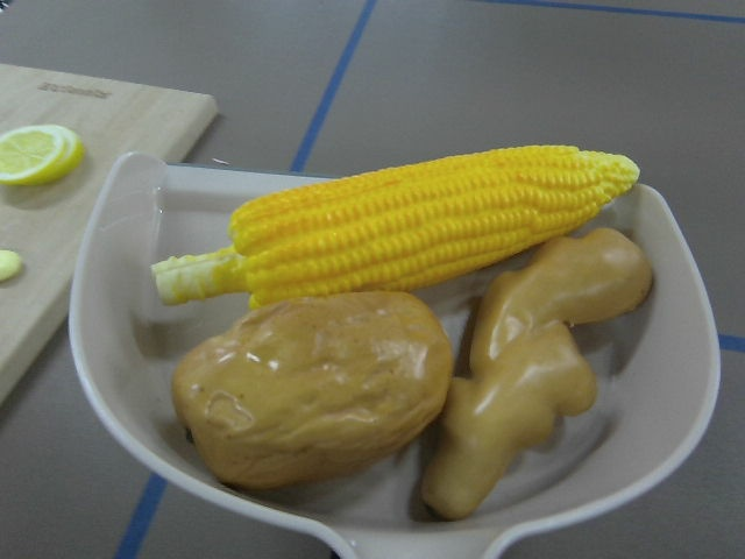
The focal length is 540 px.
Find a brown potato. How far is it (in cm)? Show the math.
Location: (275, 402)
Edge pixels: (178, 416), (451, 359)
Span in the image = sqrt((451 - 178)^2 + (416 - 359)^2) = 279 px
Actual span: about 8.3 cm
Distance from the camera = focal length * actual span / span in the image = 540 * 8.3 / 279 = 16.1 cm
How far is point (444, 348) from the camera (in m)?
0.17
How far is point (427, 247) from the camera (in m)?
0.20
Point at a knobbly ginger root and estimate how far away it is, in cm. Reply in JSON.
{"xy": [531, 377], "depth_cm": 18.0}
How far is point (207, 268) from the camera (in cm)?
19.4
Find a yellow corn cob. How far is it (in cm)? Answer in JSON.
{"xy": [408, 227], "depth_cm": 19.3}
